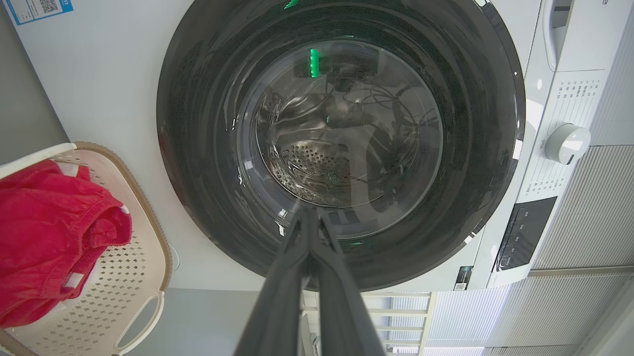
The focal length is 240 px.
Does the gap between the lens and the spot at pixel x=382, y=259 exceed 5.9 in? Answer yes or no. yes
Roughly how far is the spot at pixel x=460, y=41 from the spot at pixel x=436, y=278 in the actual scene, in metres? 0.371 m
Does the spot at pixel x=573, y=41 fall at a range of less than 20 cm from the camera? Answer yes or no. no
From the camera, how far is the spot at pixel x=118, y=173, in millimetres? 338 mm
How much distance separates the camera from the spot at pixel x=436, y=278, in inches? 16.6 in
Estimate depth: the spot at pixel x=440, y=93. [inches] 11.4 in
